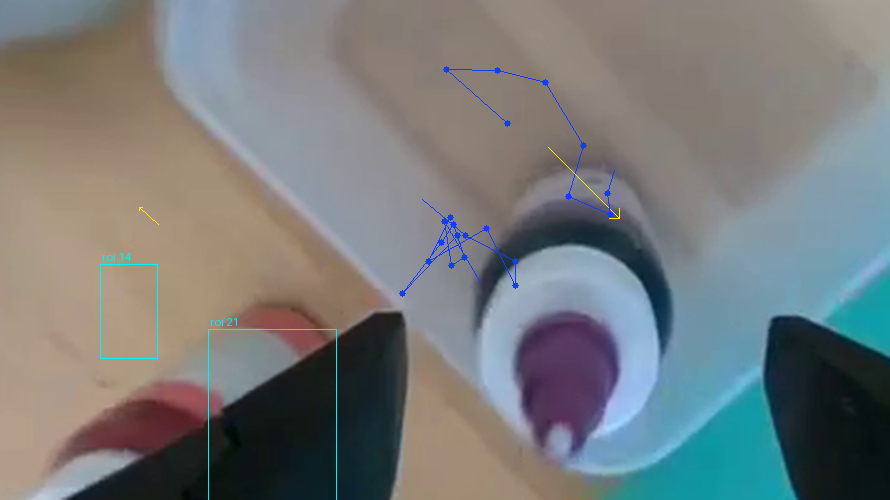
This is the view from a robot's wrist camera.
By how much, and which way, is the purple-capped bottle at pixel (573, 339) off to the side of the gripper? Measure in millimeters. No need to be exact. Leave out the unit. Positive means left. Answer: 3
